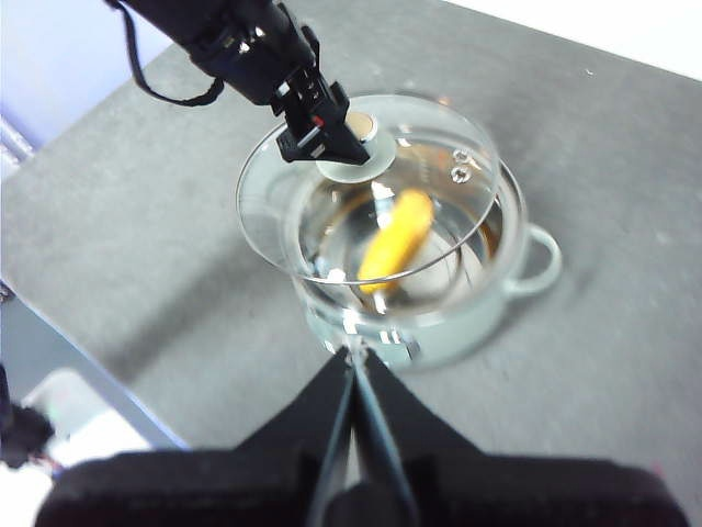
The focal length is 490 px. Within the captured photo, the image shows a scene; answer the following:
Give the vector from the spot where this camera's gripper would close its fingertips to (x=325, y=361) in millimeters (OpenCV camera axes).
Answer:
(-40, 83, 434)

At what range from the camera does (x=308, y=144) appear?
424mm

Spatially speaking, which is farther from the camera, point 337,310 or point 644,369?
point 644,369

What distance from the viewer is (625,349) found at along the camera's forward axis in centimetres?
52.3

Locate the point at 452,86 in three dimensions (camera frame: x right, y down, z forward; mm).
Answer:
(140, -265, 748)

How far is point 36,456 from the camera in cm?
53.5

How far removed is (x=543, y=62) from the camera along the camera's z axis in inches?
29.51

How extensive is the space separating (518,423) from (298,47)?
1.327 feet

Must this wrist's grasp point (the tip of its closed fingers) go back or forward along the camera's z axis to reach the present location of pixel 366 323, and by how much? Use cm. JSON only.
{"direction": "forward", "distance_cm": 30.6}

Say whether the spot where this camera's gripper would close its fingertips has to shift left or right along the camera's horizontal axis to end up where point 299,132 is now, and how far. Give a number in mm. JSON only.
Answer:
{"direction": "left", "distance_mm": 51}

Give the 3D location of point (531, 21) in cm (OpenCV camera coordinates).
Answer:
(27.2, -38.2, 79.0)

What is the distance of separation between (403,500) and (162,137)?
2.599ft

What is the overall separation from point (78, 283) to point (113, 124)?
0.288 meters

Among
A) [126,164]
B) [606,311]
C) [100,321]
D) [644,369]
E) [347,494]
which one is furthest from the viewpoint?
[126,164]

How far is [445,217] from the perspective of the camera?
0.559m

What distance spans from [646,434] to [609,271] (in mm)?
179

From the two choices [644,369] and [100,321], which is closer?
[644,369]

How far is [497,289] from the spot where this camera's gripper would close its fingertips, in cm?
33.5

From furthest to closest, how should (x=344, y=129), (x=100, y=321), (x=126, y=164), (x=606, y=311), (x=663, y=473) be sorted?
1. (x=126, y=164)
2. (x=100, y=321)
3. (x=606, y=311)
4. (x=663, y=473)
5. (x=344, y=129)

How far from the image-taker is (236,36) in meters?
0.344

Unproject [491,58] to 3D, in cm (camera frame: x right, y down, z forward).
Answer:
(20.4, -31.4, 76.8)

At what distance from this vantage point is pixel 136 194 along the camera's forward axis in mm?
714

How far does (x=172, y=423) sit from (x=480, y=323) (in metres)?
0.348

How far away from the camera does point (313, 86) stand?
1.292 ft

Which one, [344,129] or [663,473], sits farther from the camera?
[663,473]

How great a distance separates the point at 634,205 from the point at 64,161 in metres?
0.809

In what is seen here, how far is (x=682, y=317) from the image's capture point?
532 mm
